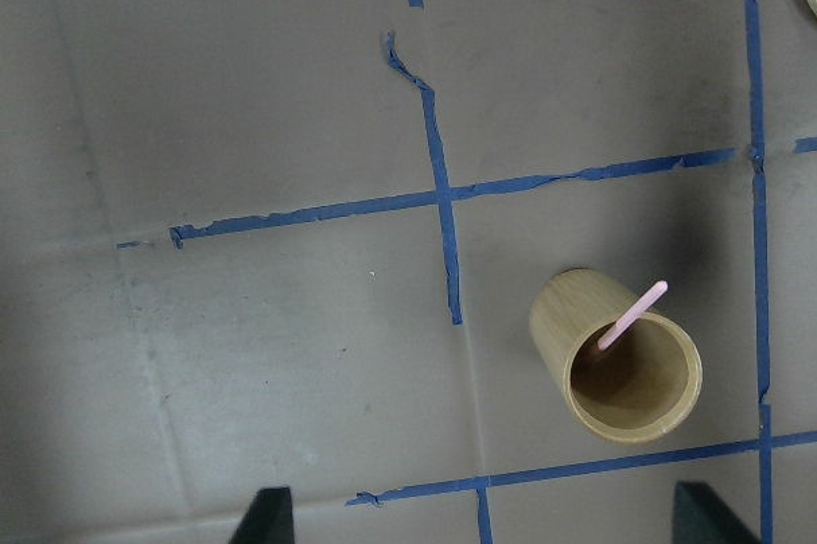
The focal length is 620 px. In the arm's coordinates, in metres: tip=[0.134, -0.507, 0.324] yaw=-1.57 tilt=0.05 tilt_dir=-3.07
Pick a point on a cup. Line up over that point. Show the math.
Cup: pixel (633, 391)
Going straight down, the gripper lands at: (448, 288)
Gap right in the image ≈ 0.122 m
Gap up in the image ≈ -0.061 m
Image right, in the arm's axes = (cos(yaw), sin(yaw)) = (cos(-1.57), sin(-1.57)) = (0.001, -1.000)
Image up, in the arm's axes = (-sin(yaw), cos(yaw)) = (1.000, 0.001)
Move = gap right × image right + gap up × image up = 0.122 × (0.001, -1.000) + (-0.061) × (1.000, 0.001) = (-0.061, -0.122) m
Target = tip + move = (0.134, -0.507) + (-0.061, -0.122) = (0.073, -0.629) m
Length of the move = √((-0.061)² + (-0.122)²) = 0.136 m
Lined up already (within 0.02 m)? 0.136 ≥ 0.02, so no
